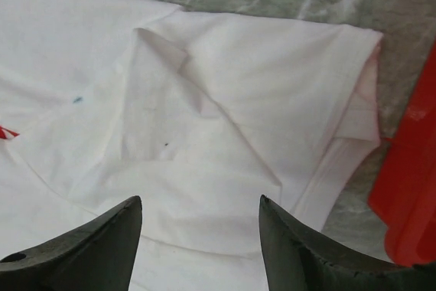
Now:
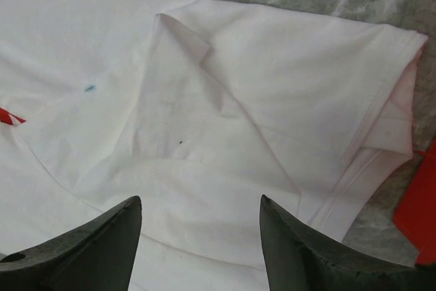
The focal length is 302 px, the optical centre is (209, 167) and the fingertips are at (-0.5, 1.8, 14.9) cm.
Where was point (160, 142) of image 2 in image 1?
[146, 146]
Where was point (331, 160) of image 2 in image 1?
[307, 151]
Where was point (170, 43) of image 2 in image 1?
[149, 54]
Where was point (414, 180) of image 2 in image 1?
[384, 165]
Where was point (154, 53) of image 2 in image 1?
[134, 65]
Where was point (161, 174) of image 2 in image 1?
[150, 175]
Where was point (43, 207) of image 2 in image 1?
[40, 213]
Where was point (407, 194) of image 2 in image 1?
[379, 179]
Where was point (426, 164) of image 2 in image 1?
[393, 150]
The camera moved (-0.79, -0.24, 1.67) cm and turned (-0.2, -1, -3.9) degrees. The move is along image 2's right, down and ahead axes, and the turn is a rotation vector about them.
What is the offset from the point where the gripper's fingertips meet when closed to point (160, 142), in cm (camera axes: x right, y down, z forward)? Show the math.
Match in image 1: (146, 146)
Lens distortion: small
Without the rotation = (146, 146) rotated by (0.2, 1, 3.9) degrees = (153, 141)
Shift in x = 153 - 160 = -7 px, too small to triangulate
Depth by eye ~ 23.0 cm
Right of the camera = (x - centre x) * depth / focal length = (160 - 209) * 23.0 / 302 = -3.7 cm
Down from the camera = (y - centre y) * depth / focal length = (142 - 167) * 23.0 / 302 = -1.9 cm
Offset = (right, down, depth) - fingertips = (-3.7, -1.9, 23.0) - (-0.5, 1.8, 14.9) = (-3.2, -3.7, 8.1) cm
Between the fingers? no
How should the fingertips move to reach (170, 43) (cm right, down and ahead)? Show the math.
Match in image 1: (149, 54)
Lens distortion: small
Without the rotation = (149, 54) rotated by (0.2, 1, 3.9) degrees = (162, 50)
Shift in x = 162 - 170 = -8 px, too small to triangulate
Depth by eye ~ 20.9 cm
Right of the camera = (x - centre x) * depth / focal length = (170 - 209) * 20.9 / 302 = -2.7 cm
Down from the camera = (y - centre y) * depth / focal length = (43 - 167) * 20.9 / 302 = -8.6 cm
Offset = (right, down, depth) - fingertips = (-2.7, -8.6, 20.9) - (-0.5, 1.8, 14.9) = (-2.2, -10.4, 6.0) cm
Between the fingers? no
